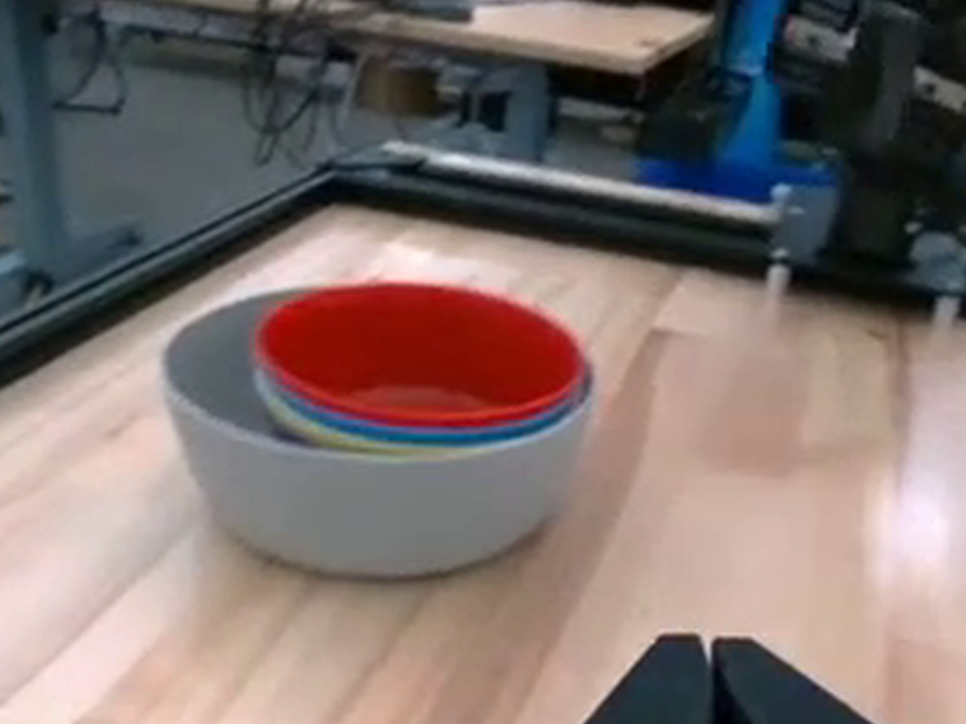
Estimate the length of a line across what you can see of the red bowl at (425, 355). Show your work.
Physical size ≈ 11.7 cm
Edge pixels: (257, 353), (579, 353)
Size in pixels = 579 - 257 = 322 px
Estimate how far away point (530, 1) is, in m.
2.27
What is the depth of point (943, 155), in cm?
53.7
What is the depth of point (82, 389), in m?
0.50
